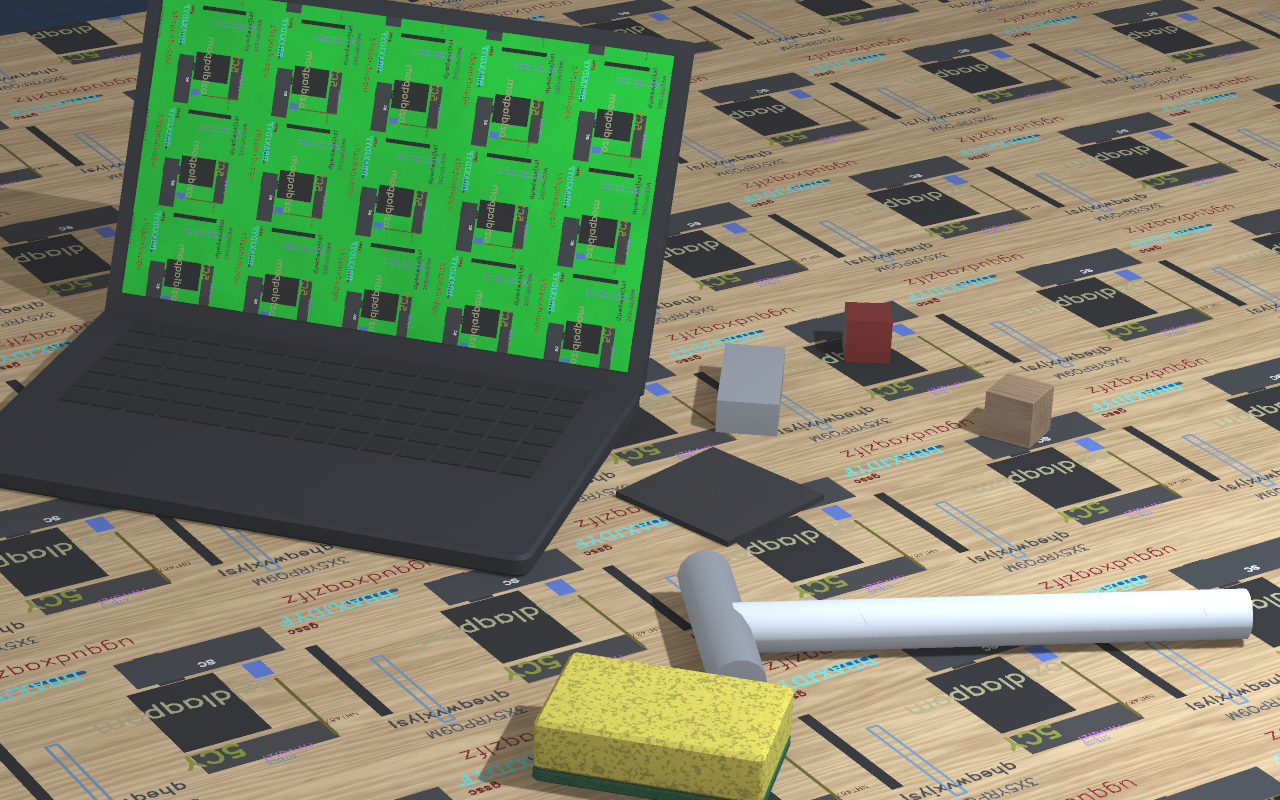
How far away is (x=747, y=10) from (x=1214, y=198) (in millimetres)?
427

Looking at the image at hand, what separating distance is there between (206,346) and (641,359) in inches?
9.50

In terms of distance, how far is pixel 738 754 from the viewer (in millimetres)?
1678

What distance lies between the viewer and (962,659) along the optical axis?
1.827 meters

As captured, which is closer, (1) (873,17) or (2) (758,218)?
(2) (758,218)

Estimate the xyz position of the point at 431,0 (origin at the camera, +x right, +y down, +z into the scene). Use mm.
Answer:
(-146, -280, 2650)

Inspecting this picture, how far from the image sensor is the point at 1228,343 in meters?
2.177

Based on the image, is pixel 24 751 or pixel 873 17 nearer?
pixel 24 751

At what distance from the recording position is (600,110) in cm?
205.9

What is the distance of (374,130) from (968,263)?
15.47 inches

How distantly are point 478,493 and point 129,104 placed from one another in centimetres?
61.2

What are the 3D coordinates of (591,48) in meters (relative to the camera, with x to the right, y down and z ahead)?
(-0.026, -0.192, 2.060)

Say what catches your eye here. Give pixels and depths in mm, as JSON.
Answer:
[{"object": "cube", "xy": [867, 332], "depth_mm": 2124}, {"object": "tile", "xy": [720, 496], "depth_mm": 1966}]

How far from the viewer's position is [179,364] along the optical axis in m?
2.061

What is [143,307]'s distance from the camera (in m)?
2.123

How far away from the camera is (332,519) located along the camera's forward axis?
1.905 metres

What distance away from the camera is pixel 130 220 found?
6.967 feet

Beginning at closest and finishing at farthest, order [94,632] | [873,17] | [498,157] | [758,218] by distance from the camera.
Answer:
[94,632] → [498,157] → [758,218] → [873,17]
